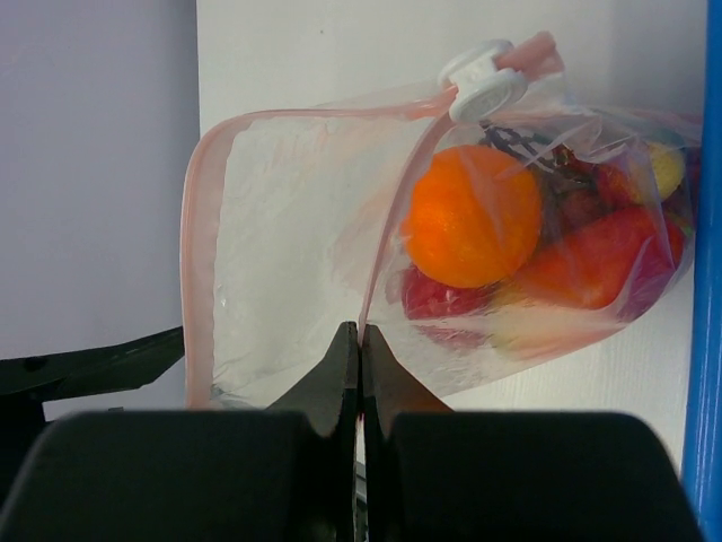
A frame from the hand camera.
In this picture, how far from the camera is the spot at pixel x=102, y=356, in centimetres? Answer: Approx. 22.5 cm.
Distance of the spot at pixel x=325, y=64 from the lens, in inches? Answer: Approx. 20.0 in.
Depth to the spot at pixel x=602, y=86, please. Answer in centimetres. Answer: Approx. 33.5 cm.
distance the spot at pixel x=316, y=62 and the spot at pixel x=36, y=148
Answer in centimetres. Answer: Approx. 38.0 cm.
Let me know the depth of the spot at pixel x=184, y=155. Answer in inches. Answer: Approx. 28.4 in.
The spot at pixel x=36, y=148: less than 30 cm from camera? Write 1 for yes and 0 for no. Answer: 0
